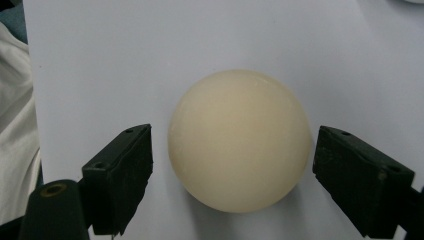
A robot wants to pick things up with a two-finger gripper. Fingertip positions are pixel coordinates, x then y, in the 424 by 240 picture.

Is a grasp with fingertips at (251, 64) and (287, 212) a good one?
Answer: Yes

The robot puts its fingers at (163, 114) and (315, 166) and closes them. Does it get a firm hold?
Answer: Yes

